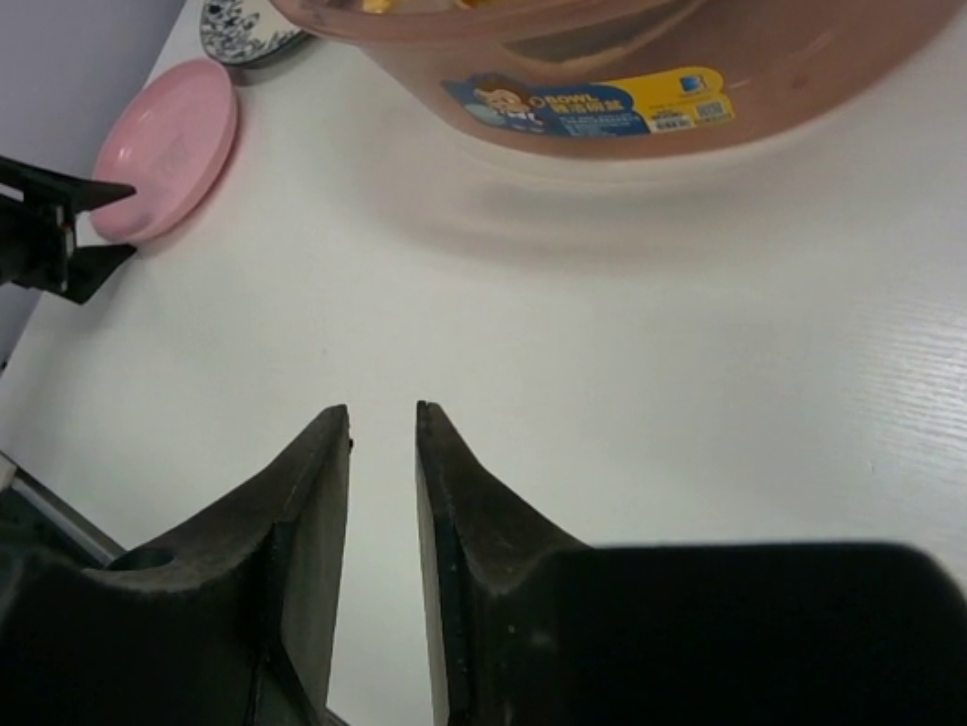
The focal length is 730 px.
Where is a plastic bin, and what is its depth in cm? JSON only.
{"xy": [726, 42], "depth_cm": 28.7}
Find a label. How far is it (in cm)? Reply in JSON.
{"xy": [679, 99], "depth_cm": 32.5}
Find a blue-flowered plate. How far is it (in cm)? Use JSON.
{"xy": [247, 33], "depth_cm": 69.7}
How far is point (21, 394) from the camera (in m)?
0.708
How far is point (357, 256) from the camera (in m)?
0.509
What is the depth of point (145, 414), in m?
0.581
